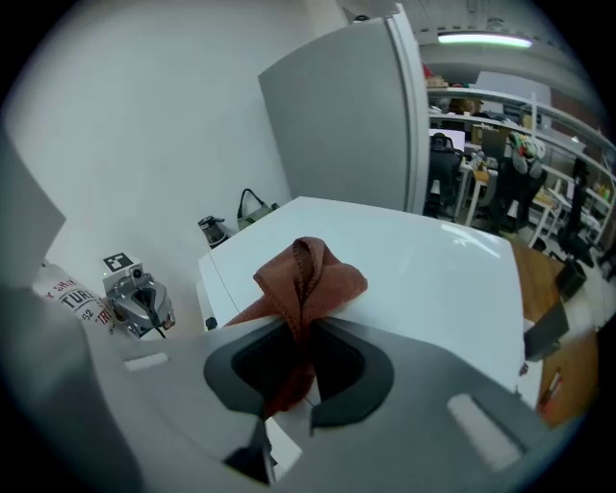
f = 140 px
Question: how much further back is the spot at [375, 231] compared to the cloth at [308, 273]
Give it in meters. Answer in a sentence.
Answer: My estimate is 0.091 m.

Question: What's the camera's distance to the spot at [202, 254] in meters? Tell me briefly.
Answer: Depth: 0.607 m.

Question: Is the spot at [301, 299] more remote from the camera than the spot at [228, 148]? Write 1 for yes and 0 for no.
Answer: 0

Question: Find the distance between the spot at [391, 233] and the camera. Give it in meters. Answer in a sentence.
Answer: The camera is 0.189 m from the spot at [391, 233].

